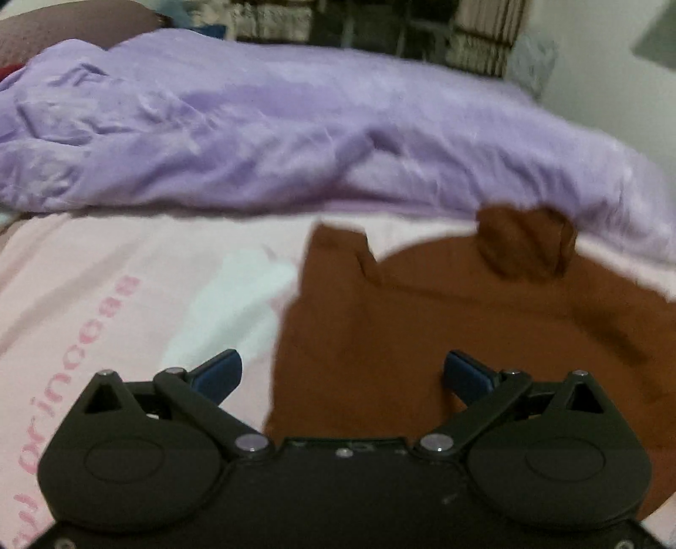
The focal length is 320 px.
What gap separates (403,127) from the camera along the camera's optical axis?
0.374 meters

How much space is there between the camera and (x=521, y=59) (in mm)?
1681

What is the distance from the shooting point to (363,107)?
18.63 inches

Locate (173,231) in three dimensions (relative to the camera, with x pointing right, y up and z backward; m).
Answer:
(-0.184, 0.048, -0.299)

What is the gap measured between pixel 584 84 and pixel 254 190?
7.460 feet

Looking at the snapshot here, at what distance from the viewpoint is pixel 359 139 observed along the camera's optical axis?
0.356 m

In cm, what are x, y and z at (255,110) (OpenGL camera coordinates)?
(-14.3, 26.1, -43.5)

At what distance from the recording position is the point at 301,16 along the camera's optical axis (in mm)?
1549

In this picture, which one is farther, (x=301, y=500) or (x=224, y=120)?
(x=224, y=120)

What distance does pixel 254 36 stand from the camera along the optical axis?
156.1cm

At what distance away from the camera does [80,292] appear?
0.227m

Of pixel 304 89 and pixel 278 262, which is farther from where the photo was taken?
pixel 304 89

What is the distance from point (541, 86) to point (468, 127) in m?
2.174

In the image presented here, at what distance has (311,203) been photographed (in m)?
0.350

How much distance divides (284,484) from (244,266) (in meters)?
0.248

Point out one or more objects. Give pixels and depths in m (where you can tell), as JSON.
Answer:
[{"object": "purple duvet", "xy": [254, 127], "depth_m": 0.360}, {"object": "brown garment", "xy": [423, 321]}]

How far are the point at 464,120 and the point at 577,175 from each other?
0.217 m

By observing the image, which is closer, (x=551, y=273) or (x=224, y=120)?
(x=551, y=273)
